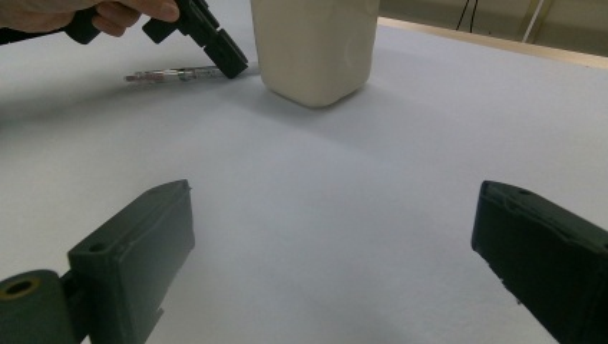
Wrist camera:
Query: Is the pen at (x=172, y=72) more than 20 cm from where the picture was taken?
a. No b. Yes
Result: b.
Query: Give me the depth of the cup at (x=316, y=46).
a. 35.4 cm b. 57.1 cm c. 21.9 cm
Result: c.
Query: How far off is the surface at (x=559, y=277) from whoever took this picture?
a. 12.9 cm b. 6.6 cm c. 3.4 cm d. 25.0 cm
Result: b.
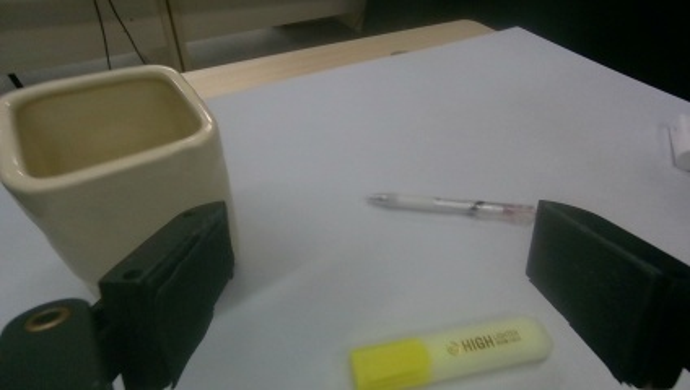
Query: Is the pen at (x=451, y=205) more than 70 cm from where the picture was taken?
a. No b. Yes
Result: a.
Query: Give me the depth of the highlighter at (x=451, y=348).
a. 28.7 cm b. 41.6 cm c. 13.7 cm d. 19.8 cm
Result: d.
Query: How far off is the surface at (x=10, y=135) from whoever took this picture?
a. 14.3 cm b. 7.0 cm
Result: a.
